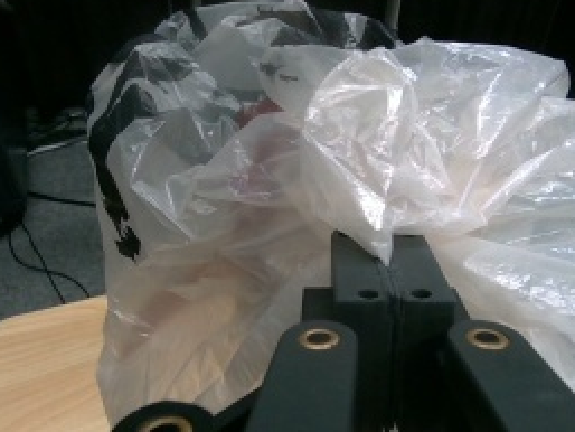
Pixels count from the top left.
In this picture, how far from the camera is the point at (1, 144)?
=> About 132.0 centimetres
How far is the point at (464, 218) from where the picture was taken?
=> About 11.3 centimetres
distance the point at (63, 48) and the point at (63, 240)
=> About 77.5 centimetres
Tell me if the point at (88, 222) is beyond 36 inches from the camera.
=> Yes
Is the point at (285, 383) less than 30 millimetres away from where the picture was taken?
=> No
